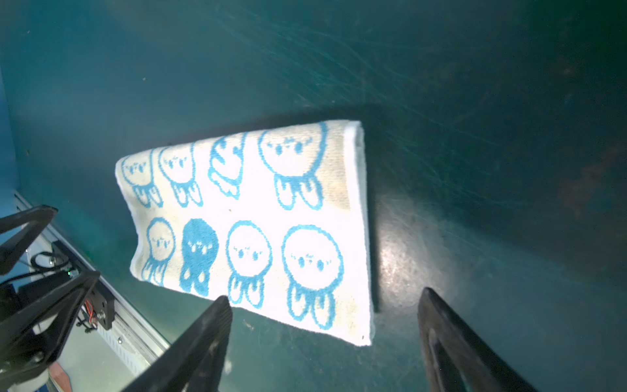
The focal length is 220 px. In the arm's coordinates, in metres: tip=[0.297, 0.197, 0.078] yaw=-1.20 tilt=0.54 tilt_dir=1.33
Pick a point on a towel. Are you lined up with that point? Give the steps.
Towel: at (247, 206)
Where the gripper would land: (347, 253)
Gap right in the image ≈ -0.079 m
Gap up in the image ≈ 0.020 m
Image right, in the arm's axes = (cos(yaw), sin(yaw)) = (cos(-1.20), sin(-1.20)) = (0.362, -0.932)
Image up, in the arm's axes = (-sin(yaw), cos(yaw)) = (0.932, 0.362)
Move = gap right × image right + gap up × image up = -0.079 × (0.362, -0.932) + 0.020 × (0.932, 0.362) = (-0.010, 0.081) m
Target = tip + move = (0.297, 0.197) + (-0.010, 0.081) = (0.287, 0.278) m
Distance to move = √((-0.010)² + 0.081²) = 0.082 m
Lined up (within 0.02 m)? 0.082 ≥ 0.02, so no
